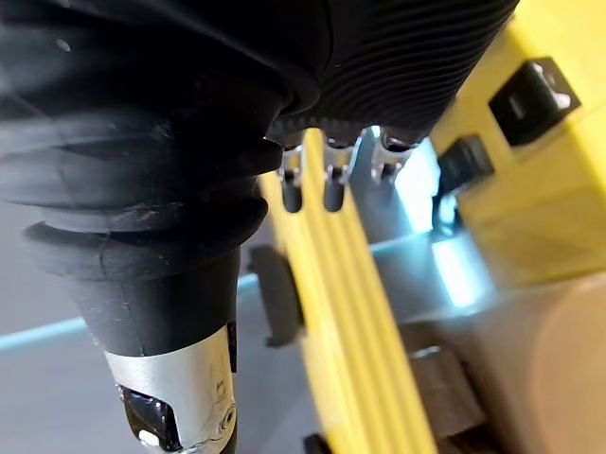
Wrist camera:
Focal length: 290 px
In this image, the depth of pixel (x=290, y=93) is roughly 6 centimeters.
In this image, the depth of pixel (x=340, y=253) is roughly 26 centimeters.
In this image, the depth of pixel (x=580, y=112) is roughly 41 centimeters.
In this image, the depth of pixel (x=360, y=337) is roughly 24 centimeters.
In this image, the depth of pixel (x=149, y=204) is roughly 5 centimeters.
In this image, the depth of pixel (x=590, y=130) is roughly 40 centimeters.
